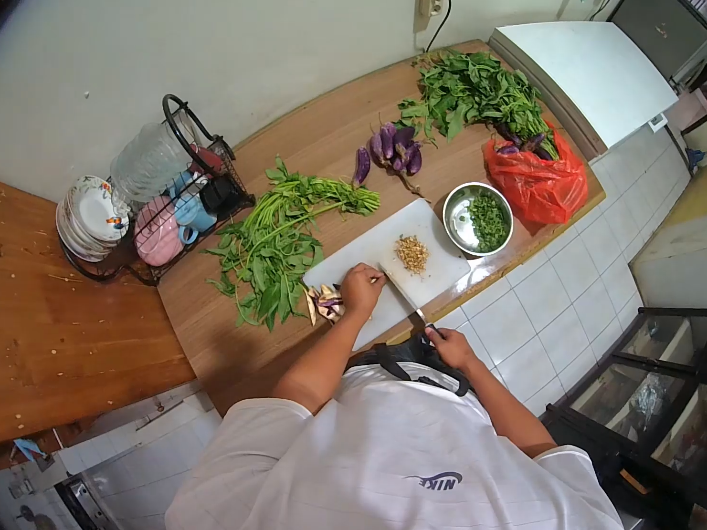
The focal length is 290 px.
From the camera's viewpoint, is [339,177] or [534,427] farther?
[339,177]

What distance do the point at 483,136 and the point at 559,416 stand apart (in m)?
1.459

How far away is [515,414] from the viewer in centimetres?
39.6

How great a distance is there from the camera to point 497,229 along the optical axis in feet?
2.228

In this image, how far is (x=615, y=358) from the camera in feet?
3.818

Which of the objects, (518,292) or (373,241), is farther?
(518,292)

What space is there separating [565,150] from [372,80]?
0.615 m

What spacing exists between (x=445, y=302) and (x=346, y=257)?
0.272 m

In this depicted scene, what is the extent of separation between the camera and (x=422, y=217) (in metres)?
0.722

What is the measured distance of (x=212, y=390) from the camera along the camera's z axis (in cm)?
73.3

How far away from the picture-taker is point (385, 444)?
0.884ft

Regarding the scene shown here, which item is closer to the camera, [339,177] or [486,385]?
[486,385]

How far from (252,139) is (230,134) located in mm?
76

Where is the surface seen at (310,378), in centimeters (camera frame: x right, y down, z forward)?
(-6.7, 17.0, 41.6)

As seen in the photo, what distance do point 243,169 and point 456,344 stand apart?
2.387 ft

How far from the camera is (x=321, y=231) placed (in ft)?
2.429

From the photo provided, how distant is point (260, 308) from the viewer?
2.366 feet

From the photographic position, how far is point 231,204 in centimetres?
69.8

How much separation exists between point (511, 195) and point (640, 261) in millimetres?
1624

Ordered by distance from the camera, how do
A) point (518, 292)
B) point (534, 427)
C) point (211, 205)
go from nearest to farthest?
1. point (534, 427)
2. point (211, 205)
3. point (518, 292)

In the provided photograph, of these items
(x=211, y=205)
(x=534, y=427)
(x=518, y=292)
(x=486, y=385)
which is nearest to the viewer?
(x=534, y=427)

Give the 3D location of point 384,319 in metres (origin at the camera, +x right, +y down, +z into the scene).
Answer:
(0.075, 0.132, 0.700)

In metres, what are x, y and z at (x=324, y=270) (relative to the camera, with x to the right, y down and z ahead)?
(-0.070, 0.013, 0.720)
